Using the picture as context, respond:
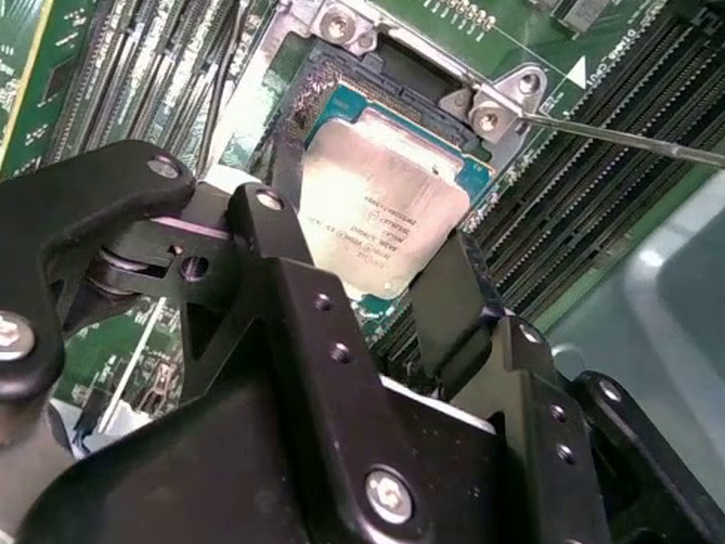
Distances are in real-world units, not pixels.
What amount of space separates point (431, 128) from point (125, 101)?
83mm

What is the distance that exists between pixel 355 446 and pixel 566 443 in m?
0.041

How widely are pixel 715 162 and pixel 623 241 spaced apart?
81mm

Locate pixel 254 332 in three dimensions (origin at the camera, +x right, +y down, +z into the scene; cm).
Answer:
(-1.7, 0.9, 9.1)

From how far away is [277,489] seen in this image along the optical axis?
0.066 m

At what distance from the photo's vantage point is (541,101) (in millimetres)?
161

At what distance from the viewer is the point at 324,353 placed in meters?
0.079

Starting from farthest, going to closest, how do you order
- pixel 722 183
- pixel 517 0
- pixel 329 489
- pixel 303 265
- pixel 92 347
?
pixel 92 347 > pixel 722 183 > pixel 517 0 > pixel 303 265 > pixel 329 489

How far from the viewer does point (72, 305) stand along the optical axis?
0.311 ft

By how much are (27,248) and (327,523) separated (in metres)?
0.051

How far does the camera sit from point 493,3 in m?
0.145

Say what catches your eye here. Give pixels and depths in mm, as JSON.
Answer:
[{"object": "thin metal lever", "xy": [652, 147], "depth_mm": 117}]

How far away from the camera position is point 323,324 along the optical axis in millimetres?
84

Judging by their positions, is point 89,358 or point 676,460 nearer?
point 676,460

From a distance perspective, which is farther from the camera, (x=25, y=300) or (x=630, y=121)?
(x=630, y=121)

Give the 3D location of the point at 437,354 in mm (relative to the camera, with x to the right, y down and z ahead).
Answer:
(17, 19, 141)

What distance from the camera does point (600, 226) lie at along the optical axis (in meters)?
0.181

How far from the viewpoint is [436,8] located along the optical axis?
0.477ft
